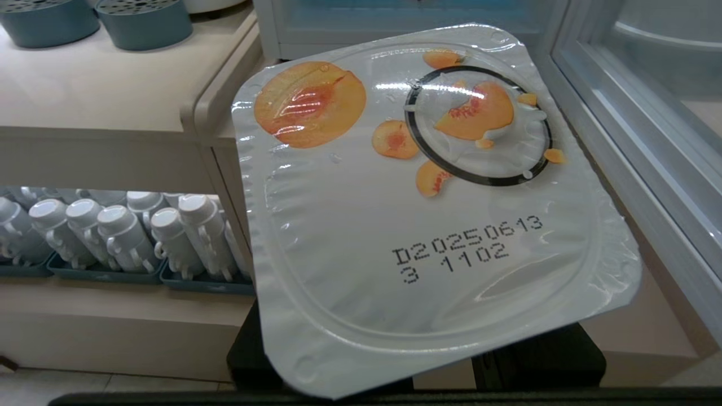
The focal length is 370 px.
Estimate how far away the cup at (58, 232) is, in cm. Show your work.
Real size ≈ 16.9 cm
Opposite edges: (41, 201), (79, 269)
Size in pixels = sqrt((79 - 41)^2 + (269 - 201)^2) = 78 px
Distance from the camera = focal length * real size / size in pixels = 370 * 16.9 / 78 = 80.2 cm
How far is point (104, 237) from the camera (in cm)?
75.6
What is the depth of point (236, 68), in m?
0.445
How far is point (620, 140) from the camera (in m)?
0.288
